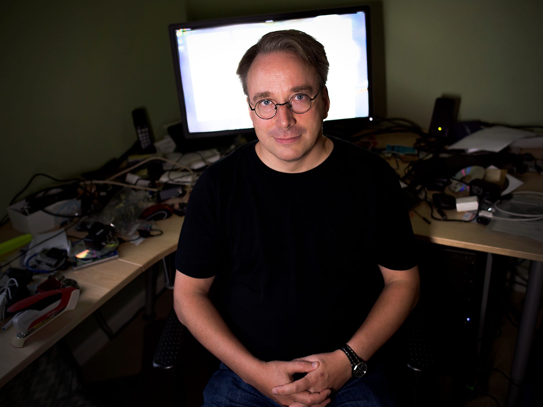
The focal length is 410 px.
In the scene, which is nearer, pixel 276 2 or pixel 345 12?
pixel 345 12

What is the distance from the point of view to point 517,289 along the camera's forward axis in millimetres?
2120

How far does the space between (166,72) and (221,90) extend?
609mm

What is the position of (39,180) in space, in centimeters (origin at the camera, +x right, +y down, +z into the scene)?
(-91, -9, 161)

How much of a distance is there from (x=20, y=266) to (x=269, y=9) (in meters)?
1.52

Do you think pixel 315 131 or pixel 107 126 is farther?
pixel 107 126

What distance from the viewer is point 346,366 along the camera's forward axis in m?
1.05

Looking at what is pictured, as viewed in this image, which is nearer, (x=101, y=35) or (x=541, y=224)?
(x=541, y=224)

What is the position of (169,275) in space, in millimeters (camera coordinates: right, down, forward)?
(-486, 342, 1957)

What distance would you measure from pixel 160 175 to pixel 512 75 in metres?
1.53

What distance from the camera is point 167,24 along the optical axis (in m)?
2.12

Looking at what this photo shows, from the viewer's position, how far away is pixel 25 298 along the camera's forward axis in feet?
3.54

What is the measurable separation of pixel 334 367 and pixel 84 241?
0.86m

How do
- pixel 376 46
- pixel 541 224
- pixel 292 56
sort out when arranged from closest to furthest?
1. pixel 292 56
2. pixel 541 224
3. pixel 376 46

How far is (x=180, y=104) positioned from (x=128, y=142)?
427mm

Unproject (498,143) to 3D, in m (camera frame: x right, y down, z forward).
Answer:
(0.88, -0.23, 1.62)

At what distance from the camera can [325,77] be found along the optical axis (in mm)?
1083

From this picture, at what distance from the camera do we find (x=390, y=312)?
1111 mm

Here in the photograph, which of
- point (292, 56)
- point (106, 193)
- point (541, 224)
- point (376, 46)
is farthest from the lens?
point (376, 46)

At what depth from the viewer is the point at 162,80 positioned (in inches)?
84.2

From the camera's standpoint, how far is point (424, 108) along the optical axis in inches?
76.4

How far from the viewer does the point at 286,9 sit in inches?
76.7

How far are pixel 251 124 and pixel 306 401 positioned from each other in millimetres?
1099
